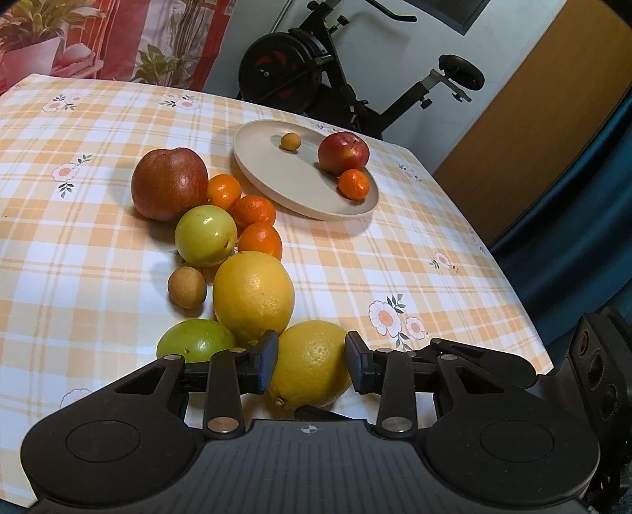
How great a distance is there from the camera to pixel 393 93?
1.264 metres

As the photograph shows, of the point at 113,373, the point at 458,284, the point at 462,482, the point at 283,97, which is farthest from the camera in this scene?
the point at 283,97

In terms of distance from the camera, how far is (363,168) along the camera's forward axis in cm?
40.1

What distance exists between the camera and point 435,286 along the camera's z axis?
348 mm

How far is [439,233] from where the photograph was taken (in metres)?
0.445

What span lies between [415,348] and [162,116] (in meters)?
0.420

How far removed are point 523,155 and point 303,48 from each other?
3.335 ft

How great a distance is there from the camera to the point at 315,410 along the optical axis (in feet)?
0.476

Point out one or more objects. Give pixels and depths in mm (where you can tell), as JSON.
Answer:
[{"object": "plate", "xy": [277, 182]}, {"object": "green fruit", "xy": [196, 344], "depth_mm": 143}]

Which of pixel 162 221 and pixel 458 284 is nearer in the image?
pixel 162 221

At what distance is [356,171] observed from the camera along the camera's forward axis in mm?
360

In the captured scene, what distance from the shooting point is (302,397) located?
14.1 cm

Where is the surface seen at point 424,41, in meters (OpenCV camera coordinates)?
(0.557, -1.099, 1.037)

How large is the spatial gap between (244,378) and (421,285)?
0.937ft

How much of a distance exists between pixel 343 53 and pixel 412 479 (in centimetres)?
169.2

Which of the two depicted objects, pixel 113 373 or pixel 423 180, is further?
pixel 423 180

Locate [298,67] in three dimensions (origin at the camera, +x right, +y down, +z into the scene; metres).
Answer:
(-0.051, -0.915, 1.124)

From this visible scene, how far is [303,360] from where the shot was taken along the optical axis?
0.469ft
